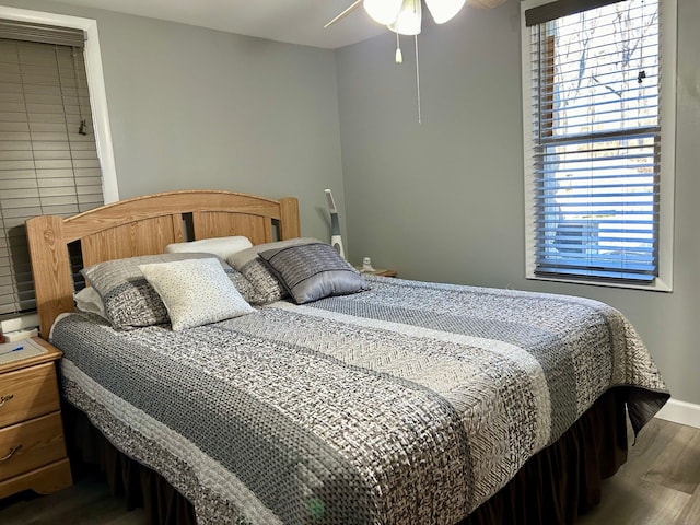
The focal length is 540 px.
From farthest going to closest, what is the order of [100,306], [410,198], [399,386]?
[410,198] → [100,306] → [399,386]

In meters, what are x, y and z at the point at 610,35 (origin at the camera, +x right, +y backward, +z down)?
(1.28, -2.64, -1.11)

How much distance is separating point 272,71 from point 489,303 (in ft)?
7.05

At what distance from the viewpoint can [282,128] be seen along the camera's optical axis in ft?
11.8

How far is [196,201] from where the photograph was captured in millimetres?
3125

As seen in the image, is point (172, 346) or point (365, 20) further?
point (365, 20)

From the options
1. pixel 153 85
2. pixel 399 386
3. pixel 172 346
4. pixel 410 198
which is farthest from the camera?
pixel 410 198

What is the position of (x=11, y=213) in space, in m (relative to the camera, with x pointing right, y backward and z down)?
(-1.62, -2.59, -0.23)

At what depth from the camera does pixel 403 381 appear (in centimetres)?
151

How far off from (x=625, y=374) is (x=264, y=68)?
107 inches

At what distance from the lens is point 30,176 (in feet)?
8.61

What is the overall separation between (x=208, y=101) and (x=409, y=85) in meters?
1.26

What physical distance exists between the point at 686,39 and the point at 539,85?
69 cm

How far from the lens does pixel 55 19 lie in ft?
8.71

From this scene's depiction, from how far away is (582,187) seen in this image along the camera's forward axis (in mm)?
2852

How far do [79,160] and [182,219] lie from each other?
23.7 inches

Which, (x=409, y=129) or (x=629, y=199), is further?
(x=409, y=129)

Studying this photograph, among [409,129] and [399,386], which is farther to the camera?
[409,129]

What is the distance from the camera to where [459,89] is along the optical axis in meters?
3.21

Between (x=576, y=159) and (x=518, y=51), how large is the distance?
664 millimetres

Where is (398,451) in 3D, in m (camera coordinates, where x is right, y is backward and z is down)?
(0.11, -1.25, 0.44)

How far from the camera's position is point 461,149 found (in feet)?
10.7

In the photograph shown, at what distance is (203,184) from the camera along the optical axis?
325 cm
